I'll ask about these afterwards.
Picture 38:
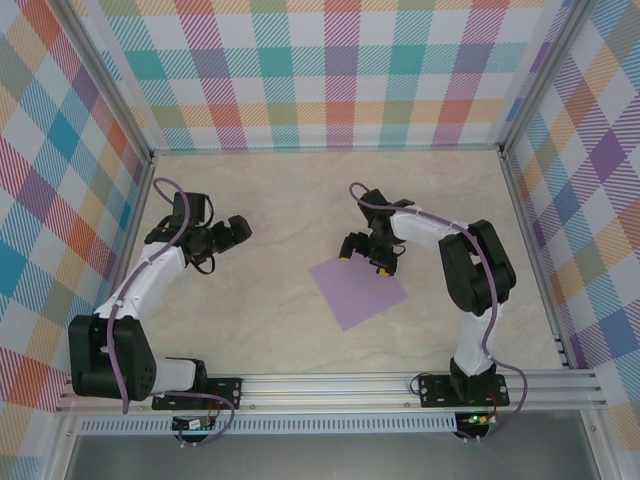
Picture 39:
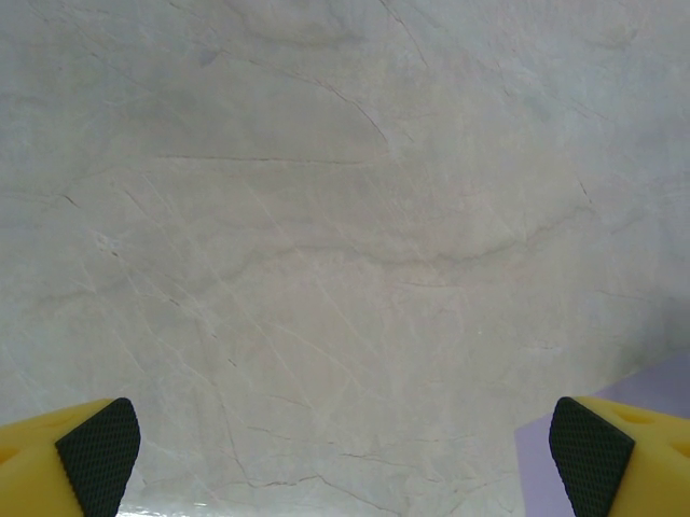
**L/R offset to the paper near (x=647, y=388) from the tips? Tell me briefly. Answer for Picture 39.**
About 24.0 centimeters to the right, I think.

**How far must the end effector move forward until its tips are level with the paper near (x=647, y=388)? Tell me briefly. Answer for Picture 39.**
18.1 centimeters more.

